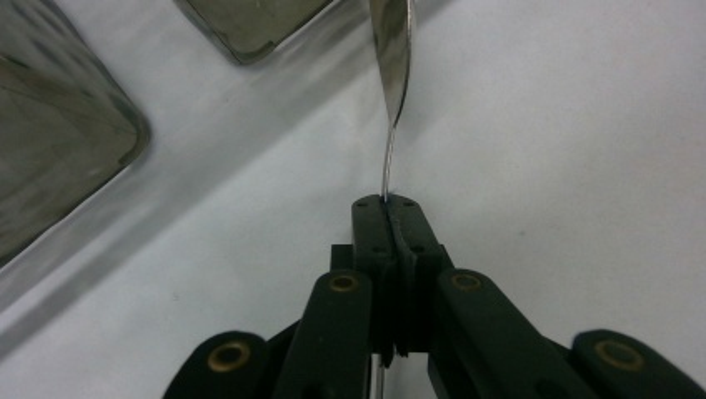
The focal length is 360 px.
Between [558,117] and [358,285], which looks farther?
[558,117]

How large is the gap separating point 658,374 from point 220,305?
10.9 centimetres

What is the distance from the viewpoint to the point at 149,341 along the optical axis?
4.63 inches

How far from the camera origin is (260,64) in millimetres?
120

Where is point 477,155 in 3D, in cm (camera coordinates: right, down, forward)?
(3.9, -1.4, 11.4)

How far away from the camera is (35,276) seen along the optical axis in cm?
12.1

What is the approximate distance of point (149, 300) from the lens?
119mm

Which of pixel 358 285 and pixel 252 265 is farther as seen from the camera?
pixel 252 265

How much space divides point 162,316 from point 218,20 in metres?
0.093

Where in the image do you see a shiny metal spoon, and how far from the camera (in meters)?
(392,57), 0.116 meters

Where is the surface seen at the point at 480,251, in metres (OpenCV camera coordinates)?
(0.040, 0.016, 0.113)

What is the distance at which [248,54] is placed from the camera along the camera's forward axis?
0.113m

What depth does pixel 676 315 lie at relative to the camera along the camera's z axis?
0.108m

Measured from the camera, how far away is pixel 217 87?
12.1cm

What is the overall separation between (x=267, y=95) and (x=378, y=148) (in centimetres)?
4.1

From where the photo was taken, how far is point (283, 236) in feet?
0.384

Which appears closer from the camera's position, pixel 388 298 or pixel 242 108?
pixel 388 298

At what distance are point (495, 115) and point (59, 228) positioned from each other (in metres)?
0.149
